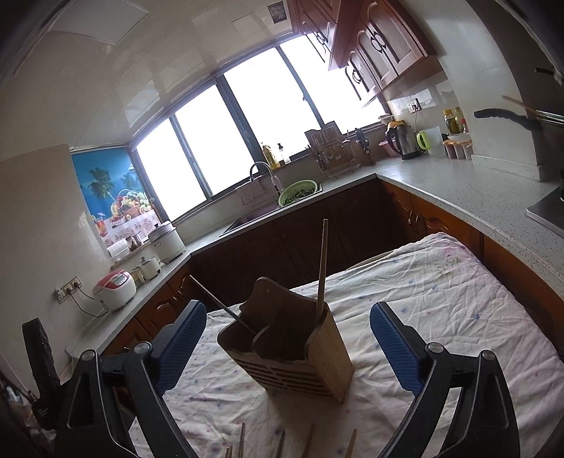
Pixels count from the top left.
Input: Need to know the nearer one: the flowered cloth seen at (x=440, y=317) or point (x=127, y=288).
Output: the flowered cloth seen at (x=440, y=317)
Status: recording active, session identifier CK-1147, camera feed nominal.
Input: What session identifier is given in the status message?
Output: The session identifier is CK-1147.
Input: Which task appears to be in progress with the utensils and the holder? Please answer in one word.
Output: Sorting
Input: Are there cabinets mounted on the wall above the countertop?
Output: Yes, there are.
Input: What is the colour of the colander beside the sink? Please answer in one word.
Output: Green
